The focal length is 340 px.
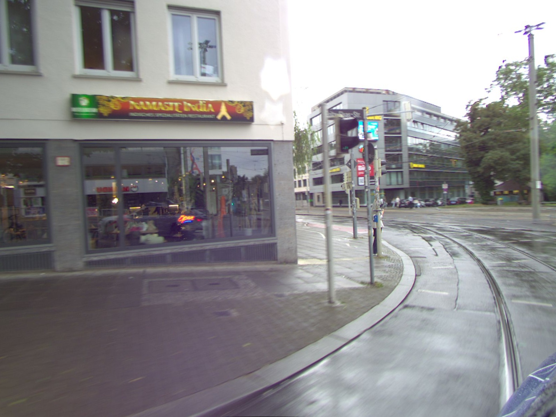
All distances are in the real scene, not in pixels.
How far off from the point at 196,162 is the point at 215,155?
1693 mm

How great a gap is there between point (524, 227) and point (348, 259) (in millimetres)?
14002

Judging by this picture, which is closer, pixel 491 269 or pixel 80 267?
pixel 80 267

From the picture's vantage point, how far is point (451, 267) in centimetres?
866

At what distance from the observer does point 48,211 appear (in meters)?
7.06

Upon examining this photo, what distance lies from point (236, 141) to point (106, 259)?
3965 millimetres

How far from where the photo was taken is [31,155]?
8046 mm

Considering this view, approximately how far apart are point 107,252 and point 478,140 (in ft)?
156

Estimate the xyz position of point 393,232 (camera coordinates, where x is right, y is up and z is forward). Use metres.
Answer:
(6.12, -1.22, 18.62)

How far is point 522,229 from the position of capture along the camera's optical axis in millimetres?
17522

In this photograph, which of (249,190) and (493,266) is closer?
(493,266)

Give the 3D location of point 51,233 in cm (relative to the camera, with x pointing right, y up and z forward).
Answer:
(-478, -50, 708)

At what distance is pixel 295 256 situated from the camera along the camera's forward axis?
10.3 metres

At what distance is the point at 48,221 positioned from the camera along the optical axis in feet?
23.1

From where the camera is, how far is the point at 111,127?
7464 millimetres

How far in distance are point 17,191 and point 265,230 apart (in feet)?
25.0

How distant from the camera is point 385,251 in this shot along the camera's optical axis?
11.3 metres

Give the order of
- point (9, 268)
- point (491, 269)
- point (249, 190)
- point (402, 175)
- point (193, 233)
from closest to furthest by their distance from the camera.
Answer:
1. point (9, 268)
2. point (491, 269)
3. point (193, 233)
4. point (249, 190)
5. point (402, 175)

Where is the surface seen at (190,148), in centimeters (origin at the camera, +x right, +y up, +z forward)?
(-222, 146, 865)

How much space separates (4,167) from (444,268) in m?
14.1

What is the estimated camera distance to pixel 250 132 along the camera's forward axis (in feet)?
28.2

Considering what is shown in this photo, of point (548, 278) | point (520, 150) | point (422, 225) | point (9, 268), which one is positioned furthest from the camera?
point (520, 150)

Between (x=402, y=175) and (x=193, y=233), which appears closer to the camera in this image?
(x=193, y=233)
